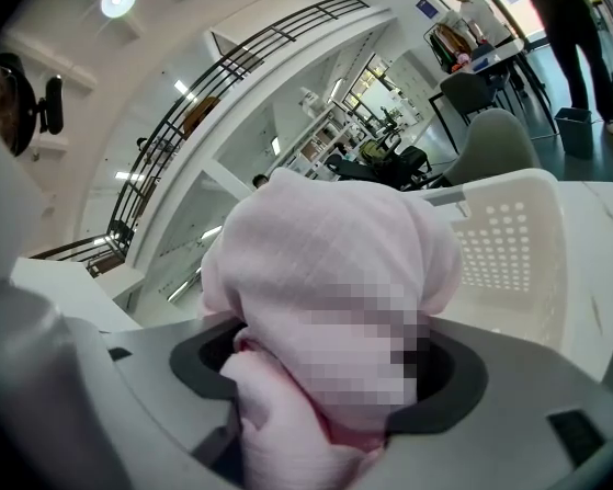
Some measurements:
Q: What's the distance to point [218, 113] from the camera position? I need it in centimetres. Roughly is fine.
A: 188 centimetres
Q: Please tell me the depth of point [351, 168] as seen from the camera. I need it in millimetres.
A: 1581 millimetres
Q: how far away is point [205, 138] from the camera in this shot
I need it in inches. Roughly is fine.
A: 80 inches
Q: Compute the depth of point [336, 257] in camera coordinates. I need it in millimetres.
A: 98 millimetres
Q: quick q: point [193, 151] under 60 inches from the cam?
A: no
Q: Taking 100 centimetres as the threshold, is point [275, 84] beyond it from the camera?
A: yes
